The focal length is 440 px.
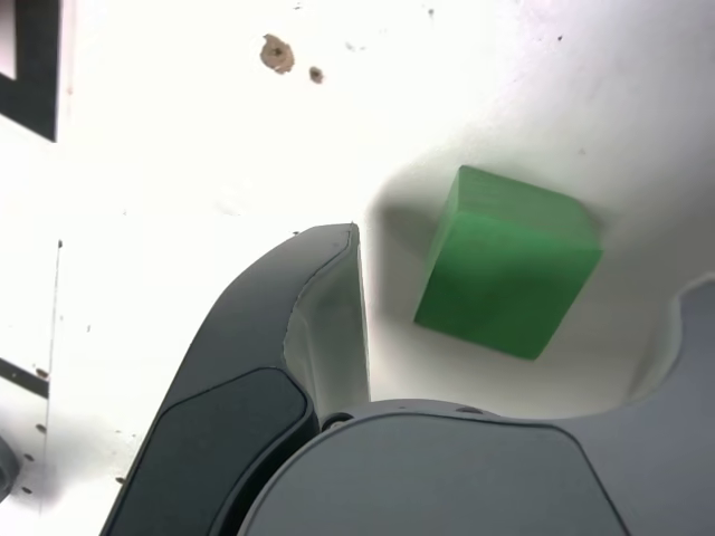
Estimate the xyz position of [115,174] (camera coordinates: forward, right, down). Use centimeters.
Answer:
(18.2, -10.0, -3.9)

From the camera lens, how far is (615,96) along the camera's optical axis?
0.413 feet

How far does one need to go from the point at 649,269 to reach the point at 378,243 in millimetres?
95

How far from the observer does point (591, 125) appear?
0.430ft

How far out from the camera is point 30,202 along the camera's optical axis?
201 mm

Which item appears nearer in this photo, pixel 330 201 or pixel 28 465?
pixel 330 201

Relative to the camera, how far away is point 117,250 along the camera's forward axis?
0.203 m

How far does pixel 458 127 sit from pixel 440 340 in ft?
0.287

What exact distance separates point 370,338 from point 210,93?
11.7 cm

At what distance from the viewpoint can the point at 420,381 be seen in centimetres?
19.9

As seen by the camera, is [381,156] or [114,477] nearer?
[381,156]

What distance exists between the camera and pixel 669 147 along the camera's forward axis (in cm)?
12.9

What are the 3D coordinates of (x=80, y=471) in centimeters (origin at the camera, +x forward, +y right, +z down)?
(32.5, -20.6, 15.3)

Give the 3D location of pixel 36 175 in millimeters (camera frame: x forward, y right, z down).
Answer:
(192, -141, -41)

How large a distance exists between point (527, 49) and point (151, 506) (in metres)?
0.140

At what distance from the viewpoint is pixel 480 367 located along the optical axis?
187 mm

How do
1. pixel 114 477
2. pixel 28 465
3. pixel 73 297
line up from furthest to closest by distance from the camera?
pixel 28 465 > pixel 114 477 > pixel 73 297

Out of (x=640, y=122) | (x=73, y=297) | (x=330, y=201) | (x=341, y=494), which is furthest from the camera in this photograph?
(x=73, y=297)

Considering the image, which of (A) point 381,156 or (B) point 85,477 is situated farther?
(B) point 85,477

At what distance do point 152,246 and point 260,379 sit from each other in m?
0.147

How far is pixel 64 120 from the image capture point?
0.174 meters

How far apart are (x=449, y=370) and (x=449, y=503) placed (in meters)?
0.145

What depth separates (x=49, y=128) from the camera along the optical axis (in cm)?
17.8
